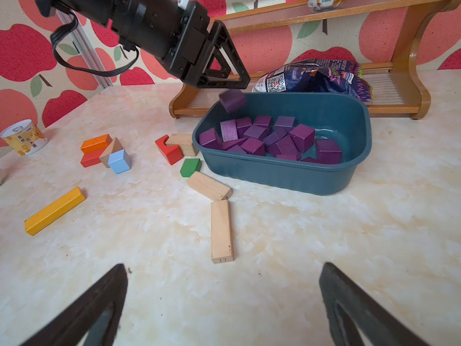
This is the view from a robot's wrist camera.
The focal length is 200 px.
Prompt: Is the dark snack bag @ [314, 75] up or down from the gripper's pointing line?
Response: up

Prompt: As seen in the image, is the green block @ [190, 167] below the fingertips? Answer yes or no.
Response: no

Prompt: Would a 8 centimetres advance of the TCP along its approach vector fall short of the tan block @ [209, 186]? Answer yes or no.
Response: yes

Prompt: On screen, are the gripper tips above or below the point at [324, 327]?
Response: above

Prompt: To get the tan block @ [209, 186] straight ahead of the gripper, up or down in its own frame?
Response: down

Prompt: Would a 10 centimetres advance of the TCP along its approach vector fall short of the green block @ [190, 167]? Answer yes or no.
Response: yes

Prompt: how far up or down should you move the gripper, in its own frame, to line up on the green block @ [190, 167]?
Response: down by 7.6 centimetres

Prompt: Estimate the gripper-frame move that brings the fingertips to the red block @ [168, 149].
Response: left by 10.3 centimetres / down by 6.0 centimetres / forward by 28.1 centimetres

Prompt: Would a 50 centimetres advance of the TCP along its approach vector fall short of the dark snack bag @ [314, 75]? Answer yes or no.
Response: no

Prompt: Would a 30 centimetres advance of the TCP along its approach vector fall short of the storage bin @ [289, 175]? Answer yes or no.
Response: no

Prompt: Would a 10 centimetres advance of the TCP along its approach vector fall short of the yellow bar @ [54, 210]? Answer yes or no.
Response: yes

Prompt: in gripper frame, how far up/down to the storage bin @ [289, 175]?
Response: down by 4.2 centimetres

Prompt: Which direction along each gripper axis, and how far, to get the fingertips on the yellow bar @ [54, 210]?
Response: left by 29.1 centimetres / down by 13.6 centimetres / forward by 20.6 centimetres

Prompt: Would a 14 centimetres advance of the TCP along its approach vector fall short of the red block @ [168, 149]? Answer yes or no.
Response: yes

